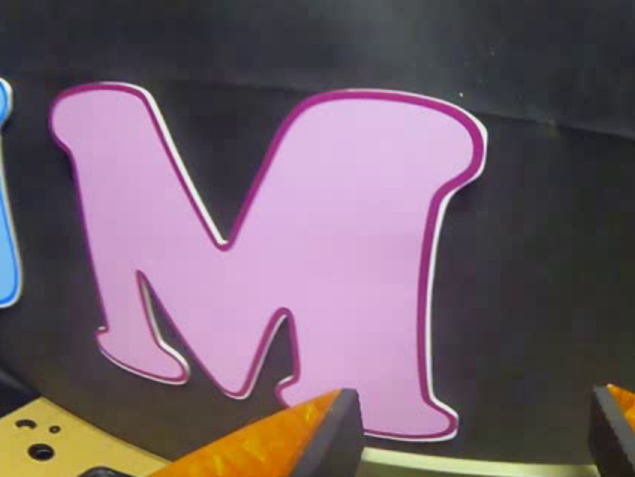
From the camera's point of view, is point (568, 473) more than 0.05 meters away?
yes
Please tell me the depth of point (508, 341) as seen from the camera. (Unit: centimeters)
28.6 centimeters
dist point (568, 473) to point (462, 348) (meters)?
0.176 meters
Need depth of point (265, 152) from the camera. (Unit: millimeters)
291 millimeters
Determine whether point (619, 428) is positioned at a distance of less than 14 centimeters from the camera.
yes
